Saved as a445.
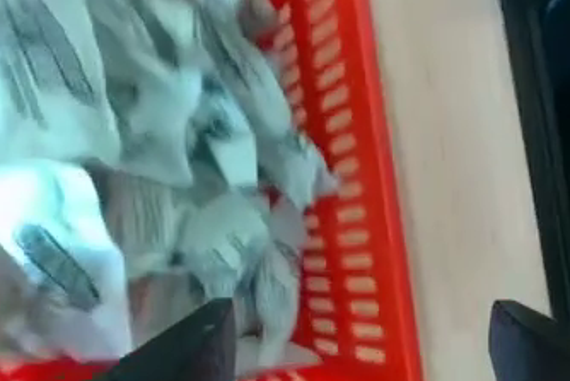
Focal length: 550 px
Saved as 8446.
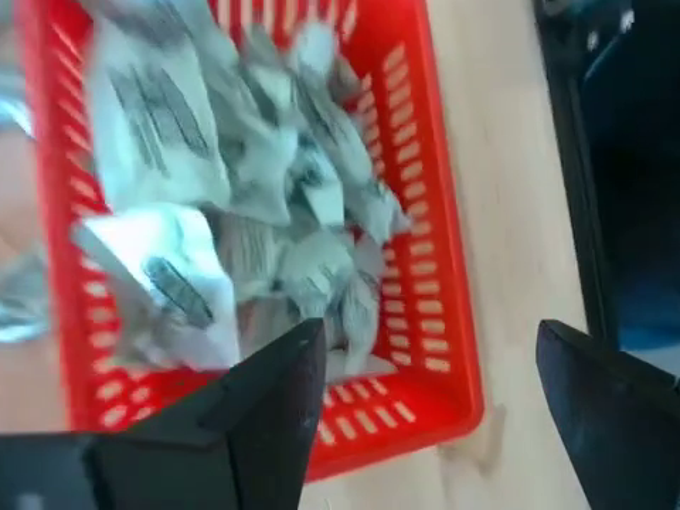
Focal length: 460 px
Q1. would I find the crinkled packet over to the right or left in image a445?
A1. left

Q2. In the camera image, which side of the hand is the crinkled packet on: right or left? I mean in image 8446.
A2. left

